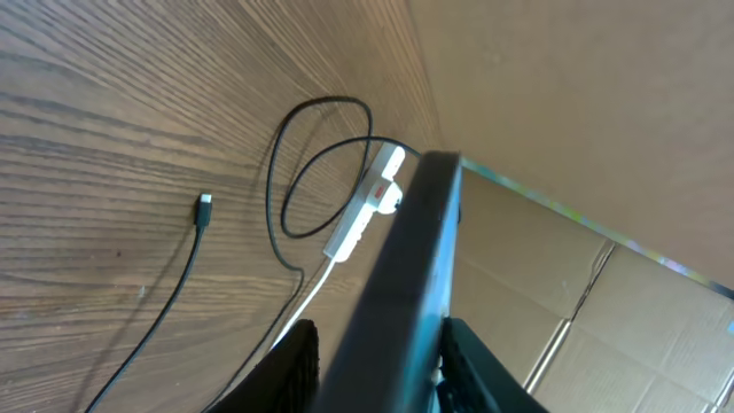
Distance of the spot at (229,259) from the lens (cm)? Its depth is about 38.8cm.
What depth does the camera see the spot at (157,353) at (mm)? 362mm or so.
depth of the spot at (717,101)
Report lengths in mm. Somewhere near 356mm.
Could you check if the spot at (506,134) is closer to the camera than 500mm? No
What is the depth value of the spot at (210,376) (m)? About 0.474m.
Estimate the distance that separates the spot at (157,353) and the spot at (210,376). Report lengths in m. 0.133m
